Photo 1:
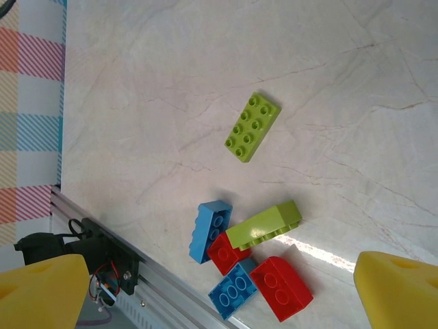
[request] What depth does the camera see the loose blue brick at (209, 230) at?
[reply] 276 mm
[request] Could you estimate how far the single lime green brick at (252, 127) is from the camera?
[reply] 258 mm
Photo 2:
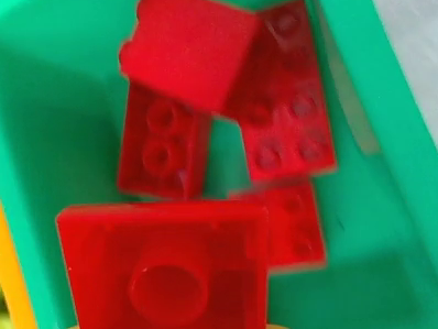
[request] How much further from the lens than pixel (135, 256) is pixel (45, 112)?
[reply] 91 mm
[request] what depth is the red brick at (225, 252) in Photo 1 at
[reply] 272 mm
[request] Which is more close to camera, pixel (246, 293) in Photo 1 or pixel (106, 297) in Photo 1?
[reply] pixel (246, 293) in Photo 1
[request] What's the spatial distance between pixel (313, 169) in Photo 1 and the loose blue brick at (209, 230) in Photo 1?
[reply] 119 mm
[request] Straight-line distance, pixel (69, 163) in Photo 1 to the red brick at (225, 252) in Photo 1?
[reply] 481 mm
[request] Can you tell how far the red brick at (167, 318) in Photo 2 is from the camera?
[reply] 68 mm
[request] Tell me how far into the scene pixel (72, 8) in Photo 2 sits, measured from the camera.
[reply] 143 mm
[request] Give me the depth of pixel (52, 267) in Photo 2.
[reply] 130 mm
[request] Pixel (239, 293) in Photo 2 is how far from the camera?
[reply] 68 mm
